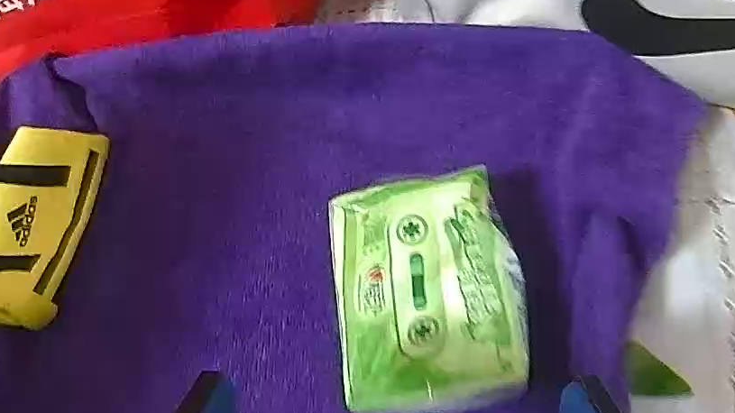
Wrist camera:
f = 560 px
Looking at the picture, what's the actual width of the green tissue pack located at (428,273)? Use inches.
about 2.3 inches
